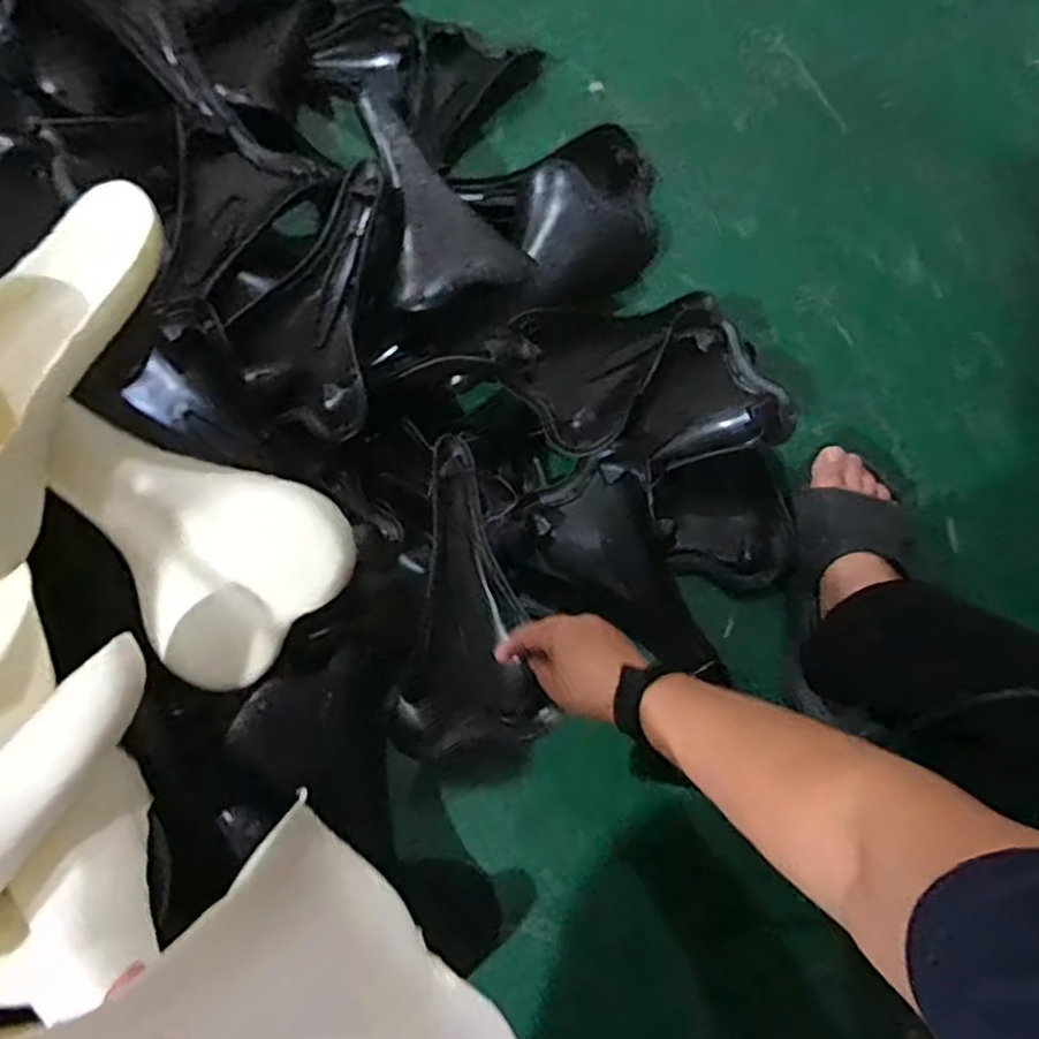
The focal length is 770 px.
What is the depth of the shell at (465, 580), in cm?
62.7
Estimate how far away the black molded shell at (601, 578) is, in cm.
70.0
